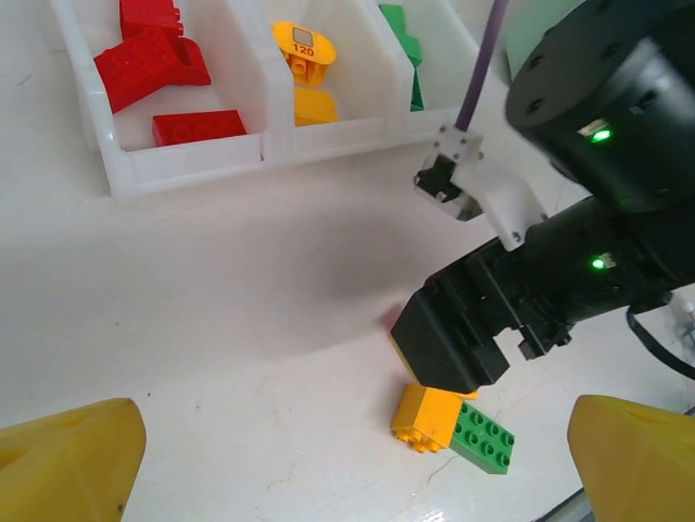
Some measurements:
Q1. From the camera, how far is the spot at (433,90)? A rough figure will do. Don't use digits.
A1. Forty-eight centimetres

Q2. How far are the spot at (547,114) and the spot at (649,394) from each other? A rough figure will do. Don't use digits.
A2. Forty-six centimetres

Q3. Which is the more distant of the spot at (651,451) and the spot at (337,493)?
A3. The spot at (337,493)

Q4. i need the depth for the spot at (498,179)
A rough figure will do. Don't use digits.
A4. Twenty-three centimetres

